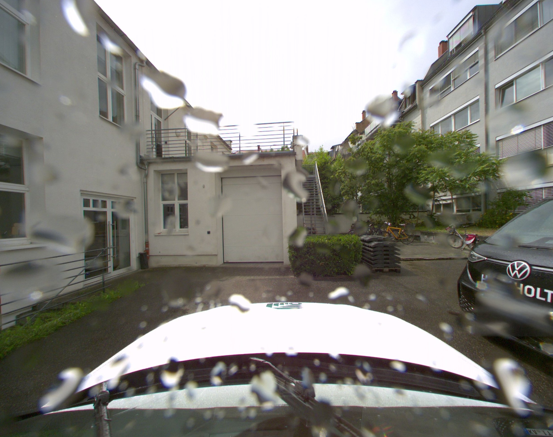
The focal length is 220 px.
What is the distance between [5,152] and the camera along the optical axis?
4.96 m

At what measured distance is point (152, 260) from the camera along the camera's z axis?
8.38 metres

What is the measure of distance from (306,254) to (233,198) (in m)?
4.24

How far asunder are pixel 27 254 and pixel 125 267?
131 inches

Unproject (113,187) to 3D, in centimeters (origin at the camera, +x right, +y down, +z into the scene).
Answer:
(-516, -97, 704)

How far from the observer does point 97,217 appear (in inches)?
339

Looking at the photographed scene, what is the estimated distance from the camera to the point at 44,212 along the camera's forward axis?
17.1ft

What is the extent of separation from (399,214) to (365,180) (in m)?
3.97

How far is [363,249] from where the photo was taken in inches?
267

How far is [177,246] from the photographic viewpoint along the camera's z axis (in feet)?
27.0

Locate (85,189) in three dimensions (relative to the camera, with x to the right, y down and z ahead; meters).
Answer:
(-5.22, -0.78, 6.10)

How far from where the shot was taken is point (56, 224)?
5354 mm

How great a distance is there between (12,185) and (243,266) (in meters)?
6.21

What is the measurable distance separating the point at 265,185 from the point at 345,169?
726 centimetres

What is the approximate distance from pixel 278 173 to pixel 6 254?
7227 millimetres

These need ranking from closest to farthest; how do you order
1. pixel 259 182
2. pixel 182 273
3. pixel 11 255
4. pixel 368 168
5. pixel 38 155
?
pixel 11 255 < pixel 38 155 < pixel 182 273 < pixel 259 182 < pixel 368 168

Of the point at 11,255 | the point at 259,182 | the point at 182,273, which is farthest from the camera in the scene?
the point at 259,182

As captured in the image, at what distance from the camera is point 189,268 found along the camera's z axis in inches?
318

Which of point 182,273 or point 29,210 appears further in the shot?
point 182,273

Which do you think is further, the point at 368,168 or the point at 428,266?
the point at 368,168

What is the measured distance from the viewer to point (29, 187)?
516 cm

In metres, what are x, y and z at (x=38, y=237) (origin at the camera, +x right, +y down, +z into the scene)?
(-5.50, 0.44, 5.17)

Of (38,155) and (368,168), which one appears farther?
(368,168)
